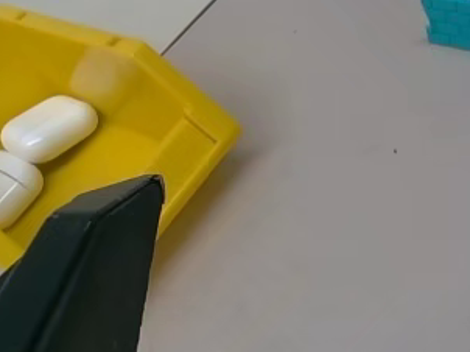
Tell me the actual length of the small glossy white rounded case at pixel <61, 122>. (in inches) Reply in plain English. The length of the small glossy white rounded case at pixel <61, 122> is about 2.0 in.
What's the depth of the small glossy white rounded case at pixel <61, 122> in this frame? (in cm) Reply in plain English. The distance between the lens and the small glossy white rounded case at pixel <61, 122> is 34.7 cm.
